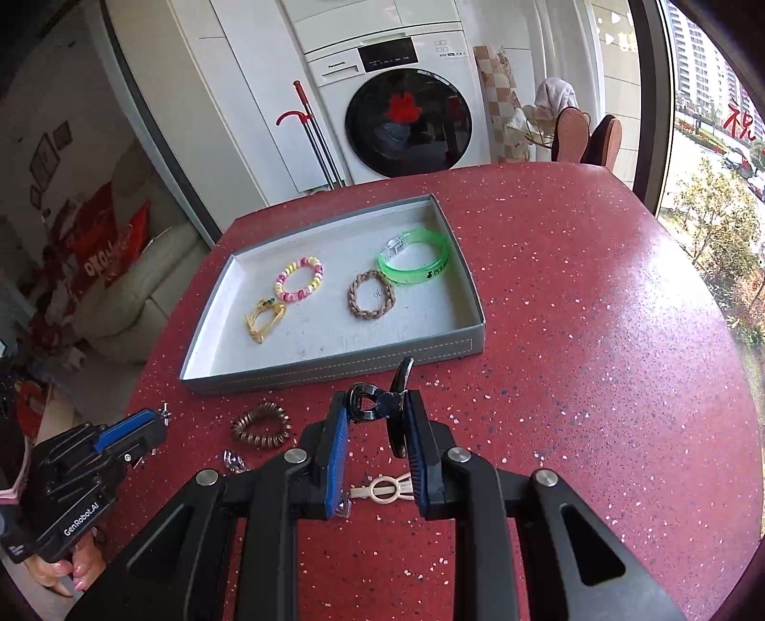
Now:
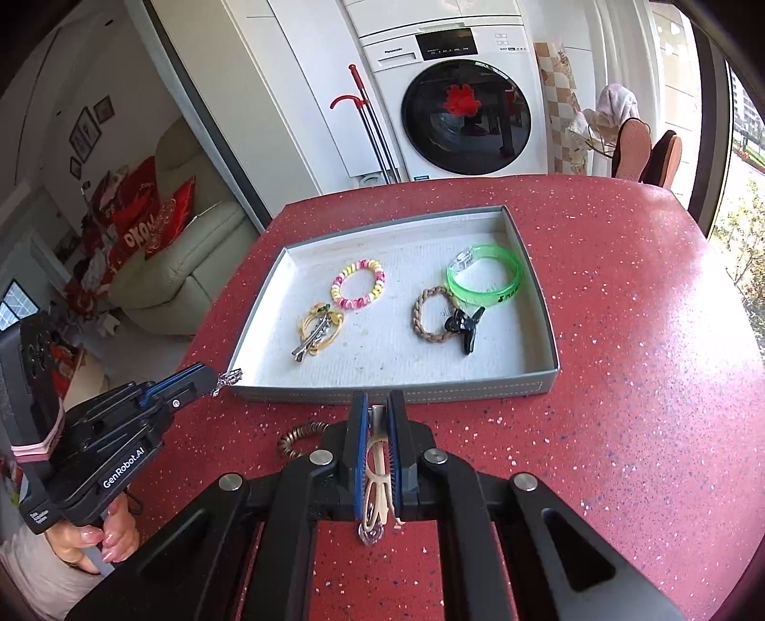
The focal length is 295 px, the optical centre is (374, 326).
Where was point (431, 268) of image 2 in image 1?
[366, 257]
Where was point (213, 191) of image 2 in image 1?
[167, 214]
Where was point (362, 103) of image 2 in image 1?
[307, 118]
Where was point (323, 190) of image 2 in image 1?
[271, 203]
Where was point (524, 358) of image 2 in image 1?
[454, 323]
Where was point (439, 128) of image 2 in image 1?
[384, 138]
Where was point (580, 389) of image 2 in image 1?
[515, 346]
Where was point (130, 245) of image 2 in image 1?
[90, 274]
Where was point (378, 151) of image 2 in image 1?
[324, 164]
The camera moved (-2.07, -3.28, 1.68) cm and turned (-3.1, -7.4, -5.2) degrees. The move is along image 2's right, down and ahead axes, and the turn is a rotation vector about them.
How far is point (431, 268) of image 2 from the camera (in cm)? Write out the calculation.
Match in image 1: (366, 257)
Lens distortion: small
With the camera's turn undone = (366, 257) rotated by (3.1, 7.4, 5.2) degrees = (412, 241)
Disparity in y = 241 - 268 = -27 px
Pixels from centre = 241 - 326 = -85 px
Depth = (focal length × move down - pixels from centre × move ahead) / disparity = (295 × (-3.28) - (-85) × 1.68) / (-27) = (-967.6 - (-142.8)) / (-27) = -824.8 / (-27) = 30.5 cm
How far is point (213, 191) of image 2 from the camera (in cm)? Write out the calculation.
Match in image 1: (167, 214)
Lens distortion: too large to triangulate
Depth ≈ 113.7 cm
